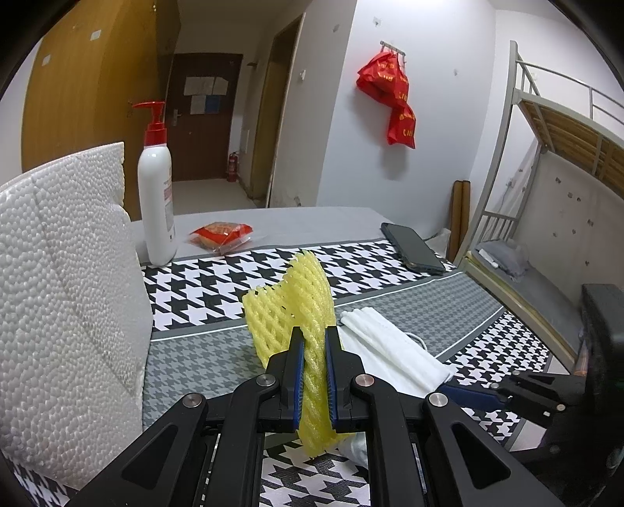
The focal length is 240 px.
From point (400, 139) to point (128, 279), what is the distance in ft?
4.993

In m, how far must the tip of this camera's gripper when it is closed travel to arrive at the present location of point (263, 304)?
0.034

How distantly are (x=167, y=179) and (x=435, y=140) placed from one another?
185.0 cm

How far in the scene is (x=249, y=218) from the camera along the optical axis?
0.414 meters

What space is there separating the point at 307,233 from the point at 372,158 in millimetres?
1191

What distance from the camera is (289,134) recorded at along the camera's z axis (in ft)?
5.238

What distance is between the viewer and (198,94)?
2454mm

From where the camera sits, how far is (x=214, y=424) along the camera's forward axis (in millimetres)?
62

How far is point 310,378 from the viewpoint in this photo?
10.5 centimetres

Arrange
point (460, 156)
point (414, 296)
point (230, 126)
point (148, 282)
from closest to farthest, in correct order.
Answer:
point (148, 282) → point (414, 296) → point (460, 156) → point (230, 126)

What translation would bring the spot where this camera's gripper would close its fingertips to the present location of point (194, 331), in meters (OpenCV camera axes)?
(-0.109, 0.020, 0.065)

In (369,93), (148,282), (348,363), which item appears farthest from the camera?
(369,93)

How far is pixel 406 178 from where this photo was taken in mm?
1540

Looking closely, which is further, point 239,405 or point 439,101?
point 439,101

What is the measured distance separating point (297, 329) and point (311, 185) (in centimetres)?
140.2

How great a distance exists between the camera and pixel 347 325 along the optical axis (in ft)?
0.700

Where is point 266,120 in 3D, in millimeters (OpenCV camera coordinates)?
(-517, -1643, 2210)

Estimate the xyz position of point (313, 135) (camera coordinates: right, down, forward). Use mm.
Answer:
(-4, -828, 1292)

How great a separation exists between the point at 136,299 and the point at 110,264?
5.3cm

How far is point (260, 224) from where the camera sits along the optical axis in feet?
1.309

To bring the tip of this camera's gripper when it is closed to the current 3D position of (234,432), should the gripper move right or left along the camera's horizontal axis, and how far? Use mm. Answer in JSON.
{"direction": "left", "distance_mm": 22}

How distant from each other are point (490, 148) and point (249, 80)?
3.272 m

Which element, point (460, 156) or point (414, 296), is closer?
point (414, 296)

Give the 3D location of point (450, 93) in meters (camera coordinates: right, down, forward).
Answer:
(1.040, -1.364, 1.228)

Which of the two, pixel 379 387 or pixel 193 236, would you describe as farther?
pixel 193 236

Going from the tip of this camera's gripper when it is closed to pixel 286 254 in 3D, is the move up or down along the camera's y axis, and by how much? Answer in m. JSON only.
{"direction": "up", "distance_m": 0.058}

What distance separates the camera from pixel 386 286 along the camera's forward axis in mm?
310
